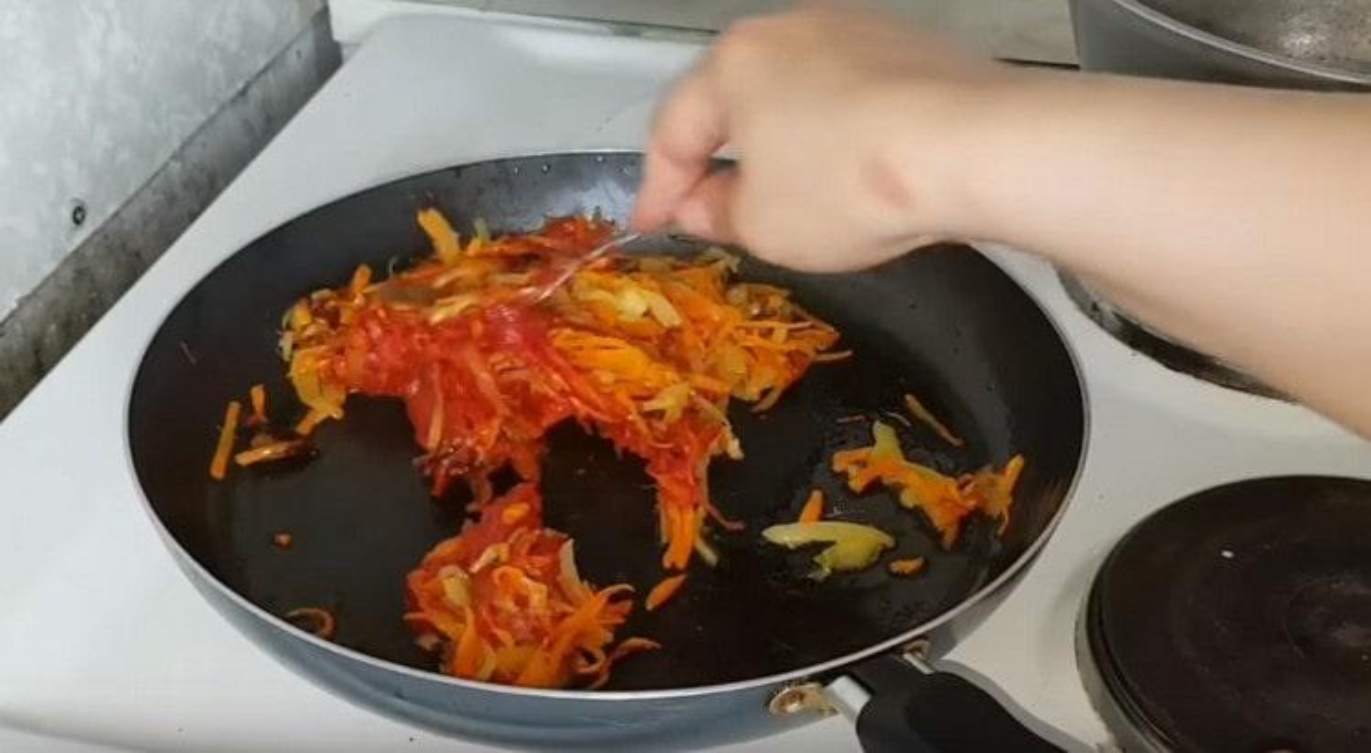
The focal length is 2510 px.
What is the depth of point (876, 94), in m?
0.639
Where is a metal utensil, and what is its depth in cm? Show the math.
Location: (580, 265)
Edges: (529, 298), (640, 233)
Span in the image = sqrt((640 - 529)^2 + (298 - 233)^2) = 129 px
True span ≈ 4.4 cm
Distance from the camera = focal length * true span / span in the image = 2510 * 4.4 / 129 = 85.6 cm
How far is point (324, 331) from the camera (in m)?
0.837
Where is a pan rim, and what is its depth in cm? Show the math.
Location: (598, 697)
Edges: (130, 470), (1052, 529)
Span in the image = sqrt((1052 - 130)^2 + (529 - 470)^2) = 924 px
True span ≈ 25.9 cm
Distance from the camera = focal length * true span / span in the image = 2510 * 25.9 / 924 = 70.4 cm
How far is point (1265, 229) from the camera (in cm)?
59.9
